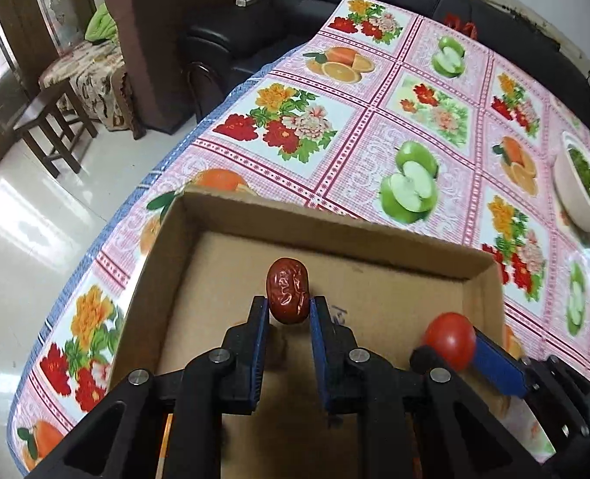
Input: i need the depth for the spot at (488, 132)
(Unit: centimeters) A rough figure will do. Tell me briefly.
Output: Estimated at 24 cm.
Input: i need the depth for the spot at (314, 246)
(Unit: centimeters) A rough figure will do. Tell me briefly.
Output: Estimated at 16 cm.
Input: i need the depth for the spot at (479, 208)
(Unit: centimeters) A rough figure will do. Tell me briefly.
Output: Estimated at 20 cm.
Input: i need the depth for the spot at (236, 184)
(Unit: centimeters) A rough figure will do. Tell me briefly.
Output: Estimated at 19 cm.
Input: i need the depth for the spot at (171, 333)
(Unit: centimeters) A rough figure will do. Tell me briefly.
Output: Estimated at 14 cm.
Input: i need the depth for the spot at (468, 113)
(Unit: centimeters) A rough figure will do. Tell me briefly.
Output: Estimated at 25 cm.
